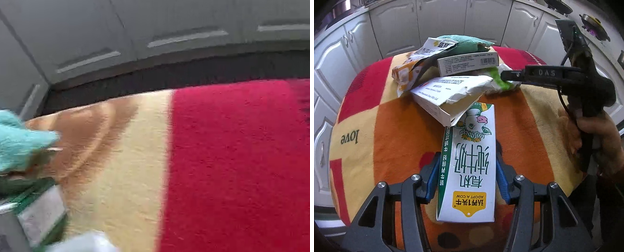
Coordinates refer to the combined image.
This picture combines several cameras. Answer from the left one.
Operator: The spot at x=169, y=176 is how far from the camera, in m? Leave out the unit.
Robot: 0.155
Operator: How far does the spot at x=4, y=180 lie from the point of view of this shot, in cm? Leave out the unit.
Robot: 12.0
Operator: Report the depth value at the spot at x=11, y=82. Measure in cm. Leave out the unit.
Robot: 110.8
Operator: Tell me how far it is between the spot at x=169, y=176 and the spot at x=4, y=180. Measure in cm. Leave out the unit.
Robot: 8.4
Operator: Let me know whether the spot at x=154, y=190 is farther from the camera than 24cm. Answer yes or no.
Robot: no
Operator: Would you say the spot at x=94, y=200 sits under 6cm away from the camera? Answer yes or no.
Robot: no
